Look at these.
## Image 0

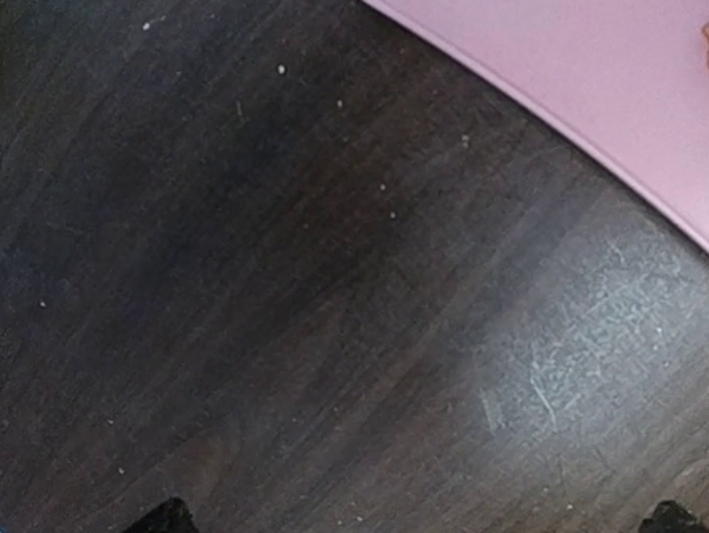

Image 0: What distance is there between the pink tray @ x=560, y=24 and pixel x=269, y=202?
roughly 5.2 inches
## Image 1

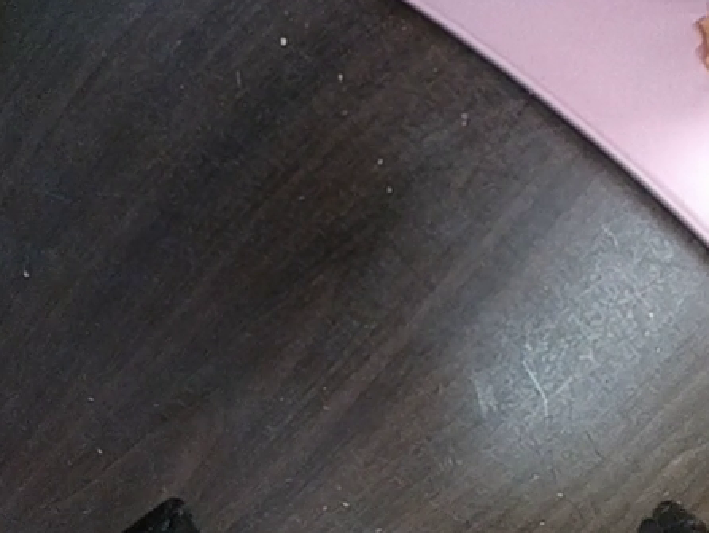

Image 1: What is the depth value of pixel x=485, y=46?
roughly 7.0 inches
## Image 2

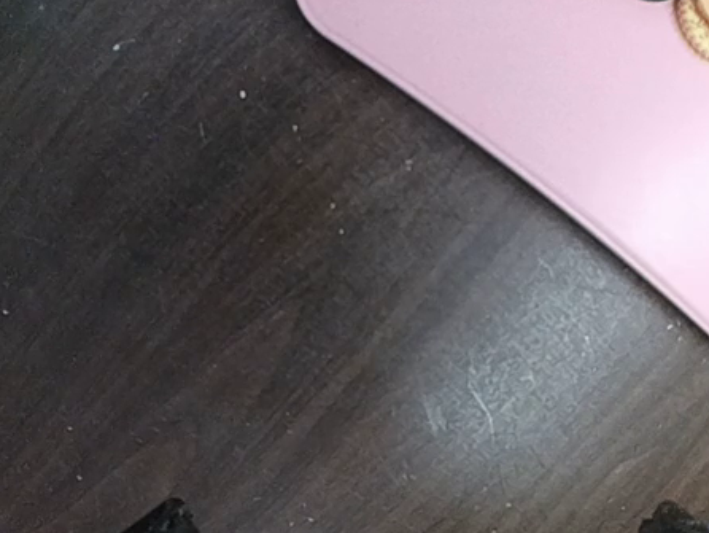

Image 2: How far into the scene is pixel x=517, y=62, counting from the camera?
roughly 8.4 inches
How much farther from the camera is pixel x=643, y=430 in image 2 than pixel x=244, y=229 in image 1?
1.3 inches
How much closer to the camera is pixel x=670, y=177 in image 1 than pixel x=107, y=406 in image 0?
1.3 inches
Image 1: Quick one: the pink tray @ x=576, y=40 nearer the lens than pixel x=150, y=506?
yes
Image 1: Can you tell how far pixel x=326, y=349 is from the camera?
roughly 8.2 inches
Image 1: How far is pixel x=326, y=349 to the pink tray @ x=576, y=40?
roughly 6.2 inches
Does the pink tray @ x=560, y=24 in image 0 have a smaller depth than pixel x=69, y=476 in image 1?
yes
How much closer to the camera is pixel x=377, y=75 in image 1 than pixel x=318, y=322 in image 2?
1.2 inches
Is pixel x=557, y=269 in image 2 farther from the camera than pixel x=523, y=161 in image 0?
yes
